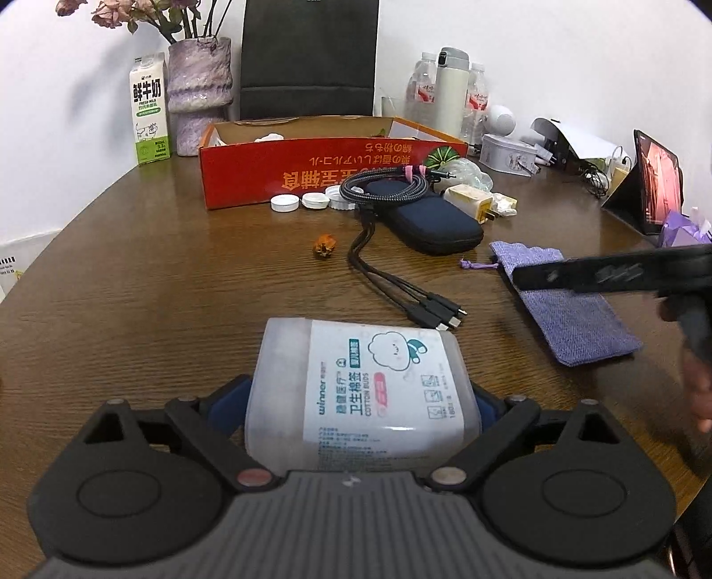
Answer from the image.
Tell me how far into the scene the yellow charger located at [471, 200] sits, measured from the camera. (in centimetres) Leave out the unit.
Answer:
31.6
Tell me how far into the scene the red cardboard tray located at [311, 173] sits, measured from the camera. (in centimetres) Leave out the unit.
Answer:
34.6
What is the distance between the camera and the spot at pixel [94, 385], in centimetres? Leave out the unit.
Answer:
14.5
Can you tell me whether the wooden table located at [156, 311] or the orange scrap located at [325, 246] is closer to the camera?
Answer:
wooden table
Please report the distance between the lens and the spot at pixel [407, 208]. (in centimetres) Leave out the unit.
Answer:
29.7
